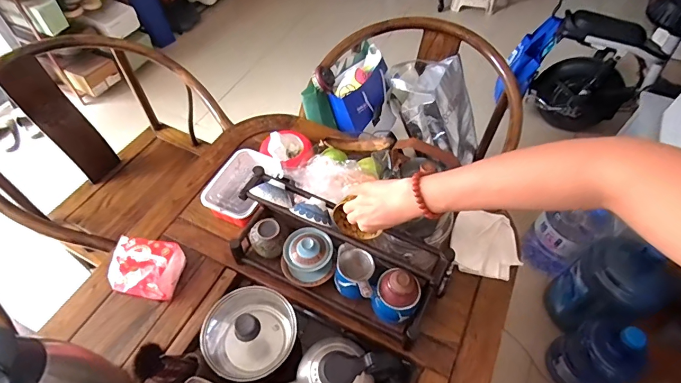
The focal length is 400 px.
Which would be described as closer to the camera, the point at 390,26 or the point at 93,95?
the point at 390,26

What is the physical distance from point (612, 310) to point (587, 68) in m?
1.42

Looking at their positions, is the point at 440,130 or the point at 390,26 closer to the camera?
the point at 440,130

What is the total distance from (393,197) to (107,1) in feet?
8.19

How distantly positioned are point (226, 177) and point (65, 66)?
1.76 meters

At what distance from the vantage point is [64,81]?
7.030 ft

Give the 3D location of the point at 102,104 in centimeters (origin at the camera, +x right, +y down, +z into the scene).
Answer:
(-138.0, -50.5, 232.3)

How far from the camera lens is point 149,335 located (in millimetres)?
754

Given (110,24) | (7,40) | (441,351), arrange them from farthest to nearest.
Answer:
1. (110,24)
2. (7,40)
3. (441,351)

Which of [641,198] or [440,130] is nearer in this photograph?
[641,198]

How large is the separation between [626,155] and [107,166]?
4.885 feet

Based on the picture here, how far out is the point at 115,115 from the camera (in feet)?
7.78

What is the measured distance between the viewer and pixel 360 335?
789 mm

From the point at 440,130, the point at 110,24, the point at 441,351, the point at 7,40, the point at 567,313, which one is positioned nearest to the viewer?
the point at 441,351

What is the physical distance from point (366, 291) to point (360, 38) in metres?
0.92

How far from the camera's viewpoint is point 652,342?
1.26m

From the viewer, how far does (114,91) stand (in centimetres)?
230.0

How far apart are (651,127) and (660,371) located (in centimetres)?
95.3

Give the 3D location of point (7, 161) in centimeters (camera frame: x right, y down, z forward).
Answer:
(-165.9, -14.9, 199.3)

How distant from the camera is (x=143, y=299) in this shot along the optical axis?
0.81 meters

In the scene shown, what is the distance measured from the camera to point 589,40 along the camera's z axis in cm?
209.5

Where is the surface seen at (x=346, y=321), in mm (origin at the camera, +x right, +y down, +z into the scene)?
(11, 258, 792)

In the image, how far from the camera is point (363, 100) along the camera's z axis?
1189 millimetres
